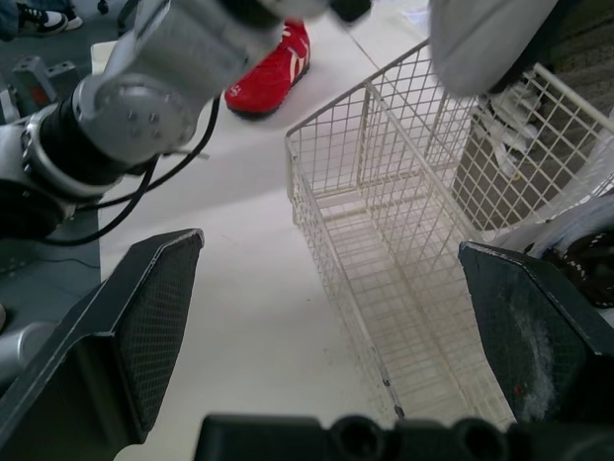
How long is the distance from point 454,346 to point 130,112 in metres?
0.266

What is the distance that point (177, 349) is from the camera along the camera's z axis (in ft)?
0.275

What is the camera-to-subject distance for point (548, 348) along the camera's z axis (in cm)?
6.6

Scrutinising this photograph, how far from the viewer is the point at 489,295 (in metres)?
0.086

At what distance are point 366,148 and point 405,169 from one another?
5.4 cm

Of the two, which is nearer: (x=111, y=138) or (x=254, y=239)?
(x=111, y=138)

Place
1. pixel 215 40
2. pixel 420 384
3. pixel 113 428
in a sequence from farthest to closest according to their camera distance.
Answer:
pixel 420 384 > pixel 215 40 > pixel 113 428

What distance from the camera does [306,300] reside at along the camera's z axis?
0.324m

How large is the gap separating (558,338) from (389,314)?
0.253 m

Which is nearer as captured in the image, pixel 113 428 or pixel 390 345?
pixel 113 428

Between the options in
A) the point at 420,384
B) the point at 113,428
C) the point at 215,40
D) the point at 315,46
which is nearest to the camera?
the point at 113,428

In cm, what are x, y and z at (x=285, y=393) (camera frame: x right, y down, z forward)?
(-1.6, 11.8, 28.0)

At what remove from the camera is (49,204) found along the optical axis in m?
0.238

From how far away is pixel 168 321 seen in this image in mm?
77

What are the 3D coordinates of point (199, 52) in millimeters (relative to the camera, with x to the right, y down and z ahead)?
(-52, -85, 187)

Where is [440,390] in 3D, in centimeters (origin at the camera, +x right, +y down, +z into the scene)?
(9.4, 11.3, 27.2)

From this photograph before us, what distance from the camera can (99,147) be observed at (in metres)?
0.215

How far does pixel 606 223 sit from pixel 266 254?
0.253 m

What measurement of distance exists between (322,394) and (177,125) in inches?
8.03

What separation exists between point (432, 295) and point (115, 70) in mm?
270

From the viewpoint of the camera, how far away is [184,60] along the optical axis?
0.189 metres

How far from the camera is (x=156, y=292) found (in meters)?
0.072

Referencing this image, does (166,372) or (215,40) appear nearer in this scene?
(166,372)
